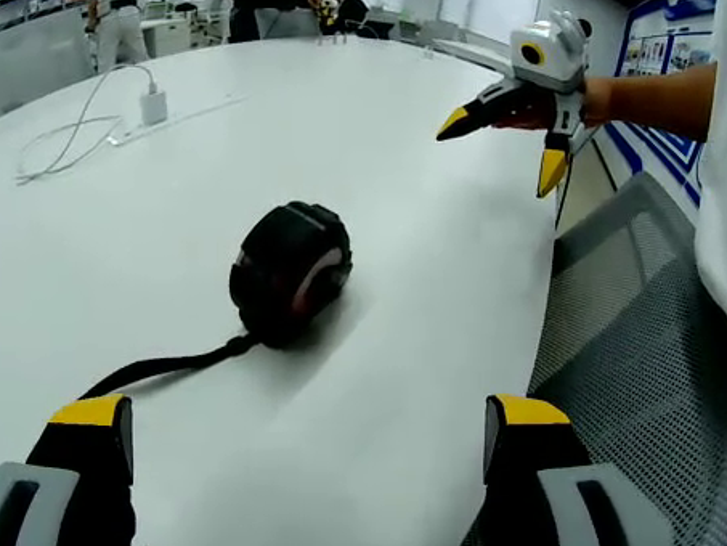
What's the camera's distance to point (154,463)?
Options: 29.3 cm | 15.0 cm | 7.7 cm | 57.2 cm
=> 15.0 cm
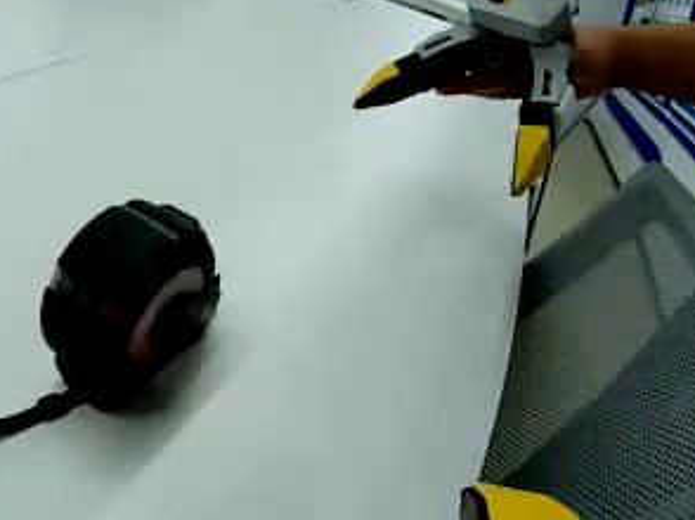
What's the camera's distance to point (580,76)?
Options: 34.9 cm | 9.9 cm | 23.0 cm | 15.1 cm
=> 34.9 cm
